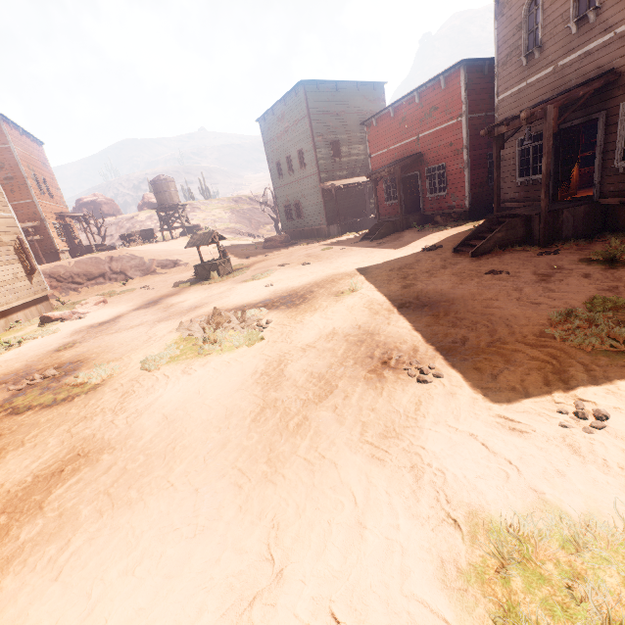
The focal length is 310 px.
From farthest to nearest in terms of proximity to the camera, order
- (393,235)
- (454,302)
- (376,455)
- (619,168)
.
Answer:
(393,235), (619,168), (454,302), (376,455)

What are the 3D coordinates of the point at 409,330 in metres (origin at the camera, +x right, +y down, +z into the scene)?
(1.78, 0.33, 5.72)

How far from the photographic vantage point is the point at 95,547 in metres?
2.76

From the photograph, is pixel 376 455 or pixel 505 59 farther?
pixel 505 59

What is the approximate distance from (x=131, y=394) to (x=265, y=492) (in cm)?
370

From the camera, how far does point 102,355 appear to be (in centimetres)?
788

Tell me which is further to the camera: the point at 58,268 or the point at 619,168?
the point at 58,268

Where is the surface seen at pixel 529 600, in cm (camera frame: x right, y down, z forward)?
(122, 161, 175)

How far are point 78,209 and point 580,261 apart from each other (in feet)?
236

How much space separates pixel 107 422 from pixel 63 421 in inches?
38.0

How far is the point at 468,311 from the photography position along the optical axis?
5998 mm

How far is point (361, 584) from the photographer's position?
2087 mm

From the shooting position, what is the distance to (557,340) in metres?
4.38

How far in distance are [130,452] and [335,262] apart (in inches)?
433

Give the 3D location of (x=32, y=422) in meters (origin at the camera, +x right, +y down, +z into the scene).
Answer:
(-4.63, 1.82, 5.19)

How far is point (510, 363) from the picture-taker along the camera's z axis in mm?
4151

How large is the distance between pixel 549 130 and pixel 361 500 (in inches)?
405

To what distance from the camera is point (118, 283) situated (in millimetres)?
21741

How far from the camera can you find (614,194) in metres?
8.68

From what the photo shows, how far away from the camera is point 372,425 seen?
353 centimetres

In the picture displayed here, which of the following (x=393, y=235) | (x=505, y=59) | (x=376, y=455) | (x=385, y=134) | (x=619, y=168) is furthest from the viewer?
(x=385, y=134)

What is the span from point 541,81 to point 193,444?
47.3ft

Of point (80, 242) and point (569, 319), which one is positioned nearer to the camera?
point (569, 319)
